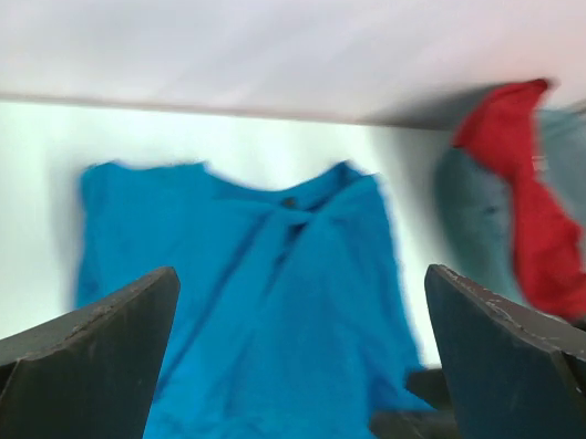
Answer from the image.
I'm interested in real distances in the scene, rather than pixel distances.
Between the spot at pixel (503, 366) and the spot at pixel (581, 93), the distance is 0.642 m.
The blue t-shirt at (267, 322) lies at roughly 0.335 m from the camera.
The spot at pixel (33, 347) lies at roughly 0.081 m from the camera.
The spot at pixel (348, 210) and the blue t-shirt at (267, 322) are 0.126 m apart.
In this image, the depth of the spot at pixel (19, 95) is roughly 0.270 m.
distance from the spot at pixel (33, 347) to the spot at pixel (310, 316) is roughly 0.290 m
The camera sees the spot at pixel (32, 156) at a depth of 0.271 m.
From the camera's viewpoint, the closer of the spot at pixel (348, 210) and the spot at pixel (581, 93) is the spot at pixel (348, 210).
